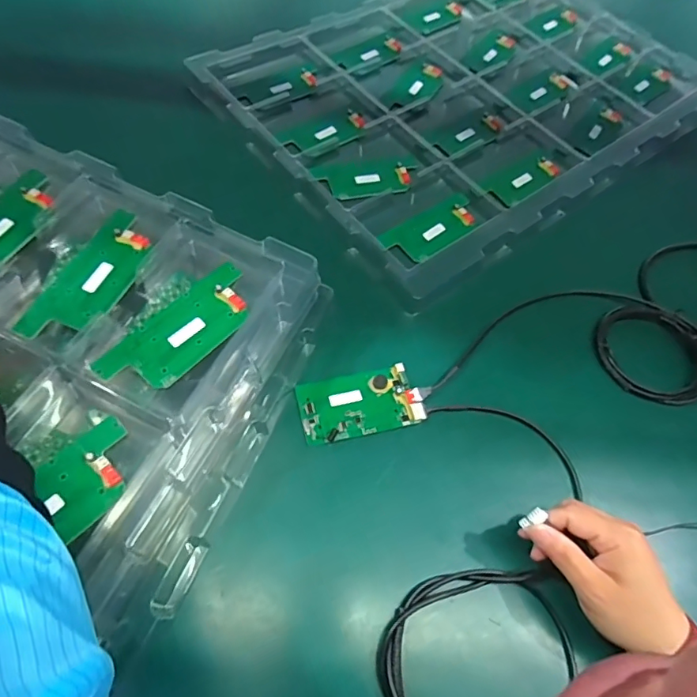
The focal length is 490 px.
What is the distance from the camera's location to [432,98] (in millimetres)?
677

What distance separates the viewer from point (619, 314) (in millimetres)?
532

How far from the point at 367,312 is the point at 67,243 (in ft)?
0.942

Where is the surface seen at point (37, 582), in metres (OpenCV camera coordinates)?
(-0.124, 0.093, 0.196)

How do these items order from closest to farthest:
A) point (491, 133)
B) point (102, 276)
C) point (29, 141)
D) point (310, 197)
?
1. point (102, 276)
2. point (29, 141)
3. point (310, 197)
4. point (491, 133)

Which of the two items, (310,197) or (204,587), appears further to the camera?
(310,197)

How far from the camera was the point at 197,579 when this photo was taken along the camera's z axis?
0.371 metres

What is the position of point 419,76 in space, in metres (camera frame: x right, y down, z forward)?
(0.101, -0.390, 0.706)

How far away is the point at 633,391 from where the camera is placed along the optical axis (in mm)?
495

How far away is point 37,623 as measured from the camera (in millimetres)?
181

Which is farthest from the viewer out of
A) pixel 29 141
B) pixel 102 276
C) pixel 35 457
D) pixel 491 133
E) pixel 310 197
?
pixel 491 133

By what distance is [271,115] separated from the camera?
63.9 cm

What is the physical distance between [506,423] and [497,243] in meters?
0.210

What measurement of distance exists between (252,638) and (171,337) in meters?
0.238

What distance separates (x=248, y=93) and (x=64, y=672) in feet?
2.163

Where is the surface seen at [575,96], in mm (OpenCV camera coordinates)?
(328, -365, 714)

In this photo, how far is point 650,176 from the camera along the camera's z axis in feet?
2.347

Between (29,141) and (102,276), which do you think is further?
(29,141)

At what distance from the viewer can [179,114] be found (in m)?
0.738

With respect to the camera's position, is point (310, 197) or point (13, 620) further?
point (310, 197)

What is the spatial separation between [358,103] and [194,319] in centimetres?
43.1

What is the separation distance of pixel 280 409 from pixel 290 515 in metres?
0.091

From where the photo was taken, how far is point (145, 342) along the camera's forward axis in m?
0.381
